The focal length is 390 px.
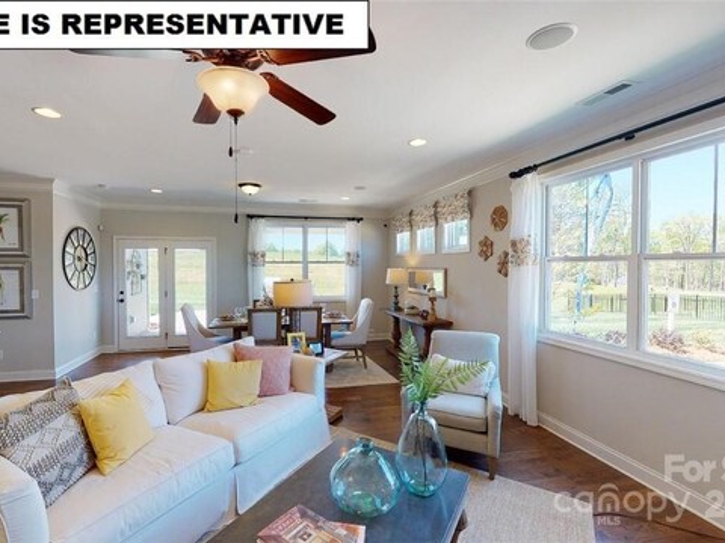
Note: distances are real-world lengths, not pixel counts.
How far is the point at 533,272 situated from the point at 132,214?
611cm

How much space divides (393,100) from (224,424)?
7.48ft

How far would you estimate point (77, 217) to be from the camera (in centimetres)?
534

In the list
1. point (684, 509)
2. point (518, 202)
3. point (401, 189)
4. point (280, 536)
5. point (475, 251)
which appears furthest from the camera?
point (401, 189)

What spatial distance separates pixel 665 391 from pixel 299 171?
12.2ft

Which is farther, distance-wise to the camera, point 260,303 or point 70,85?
point 260,303

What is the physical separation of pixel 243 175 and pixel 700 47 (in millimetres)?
4015

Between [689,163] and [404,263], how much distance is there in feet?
14.7

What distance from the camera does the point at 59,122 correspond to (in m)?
2.76

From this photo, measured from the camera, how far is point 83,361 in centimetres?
554

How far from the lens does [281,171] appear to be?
4.40 meters

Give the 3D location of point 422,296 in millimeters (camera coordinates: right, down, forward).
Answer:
(887, 381, 6003)

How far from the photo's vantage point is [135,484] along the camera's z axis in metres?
1.63

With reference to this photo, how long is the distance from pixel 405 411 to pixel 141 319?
542 cm

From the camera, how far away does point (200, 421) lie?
2322 mm

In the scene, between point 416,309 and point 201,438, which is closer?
point 201,438

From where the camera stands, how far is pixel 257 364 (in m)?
2.74

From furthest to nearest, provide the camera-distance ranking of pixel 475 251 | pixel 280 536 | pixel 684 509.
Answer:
pixel 475 251 > pixel 684 509 > pixel 280 536

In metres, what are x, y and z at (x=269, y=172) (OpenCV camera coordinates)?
(-1.10, -1.15, 4.45)

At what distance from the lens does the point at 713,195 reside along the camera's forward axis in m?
2.46

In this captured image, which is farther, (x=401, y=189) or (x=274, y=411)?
(x=401, y=189)

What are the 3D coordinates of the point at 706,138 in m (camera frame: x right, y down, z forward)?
(2.01, -0.79, 2.43)

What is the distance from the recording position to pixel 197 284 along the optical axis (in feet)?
21.7
